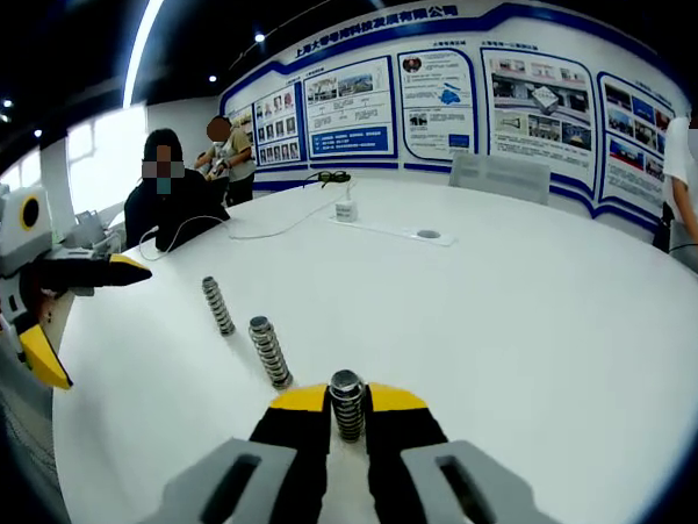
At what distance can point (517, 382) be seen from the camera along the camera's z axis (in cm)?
13.1

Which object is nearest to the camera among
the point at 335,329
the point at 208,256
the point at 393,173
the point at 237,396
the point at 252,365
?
the point at 237,396

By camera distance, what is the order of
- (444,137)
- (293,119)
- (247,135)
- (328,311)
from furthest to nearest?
(247,135), (293,119), (444,137), (328,311)

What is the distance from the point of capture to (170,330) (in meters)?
0.207

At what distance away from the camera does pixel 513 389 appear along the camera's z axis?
4.98 inches

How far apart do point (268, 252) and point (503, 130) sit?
6.505 ft

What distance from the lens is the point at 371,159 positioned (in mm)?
2337

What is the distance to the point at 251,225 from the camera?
531mm

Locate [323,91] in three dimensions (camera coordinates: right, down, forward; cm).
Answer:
(-28.8, -193.8, 226.7)

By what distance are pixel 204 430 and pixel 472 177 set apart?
1.061 metres

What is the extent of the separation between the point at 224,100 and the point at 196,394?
5.160 m

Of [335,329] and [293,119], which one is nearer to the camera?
[335,329]

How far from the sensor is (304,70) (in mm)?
2264

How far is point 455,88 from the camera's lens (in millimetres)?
1497

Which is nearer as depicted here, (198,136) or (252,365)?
(252,365)

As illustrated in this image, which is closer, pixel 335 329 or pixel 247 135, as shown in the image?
pixel 335 329

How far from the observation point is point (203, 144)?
3.740 meters

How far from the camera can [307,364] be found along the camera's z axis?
173 millimetres

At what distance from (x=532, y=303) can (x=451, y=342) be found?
121 millimetres

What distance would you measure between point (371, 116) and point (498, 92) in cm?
125.3

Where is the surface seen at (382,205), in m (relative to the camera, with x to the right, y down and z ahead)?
(0.086, -0.145, 0.607)

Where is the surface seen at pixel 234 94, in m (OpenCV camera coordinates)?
(-2.039, -3.003, 3.244)

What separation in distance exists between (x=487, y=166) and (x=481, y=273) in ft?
2.501
